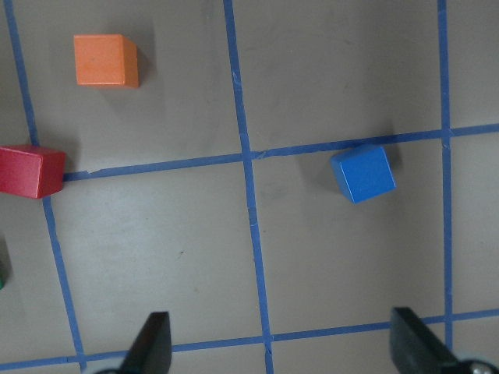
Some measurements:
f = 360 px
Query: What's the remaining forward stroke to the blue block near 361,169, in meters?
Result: 0.230 m
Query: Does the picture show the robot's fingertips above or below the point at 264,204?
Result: below
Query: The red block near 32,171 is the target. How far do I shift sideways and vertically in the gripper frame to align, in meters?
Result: 0.243 m to the left / 0.050 m up
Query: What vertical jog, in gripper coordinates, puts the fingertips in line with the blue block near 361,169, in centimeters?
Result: 5.1 cm up
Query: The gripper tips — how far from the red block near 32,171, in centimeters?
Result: 33.6 cm
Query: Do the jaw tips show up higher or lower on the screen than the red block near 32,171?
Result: lower
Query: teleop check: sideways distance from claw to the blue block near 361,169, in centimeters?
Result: 10.4 cm to the right
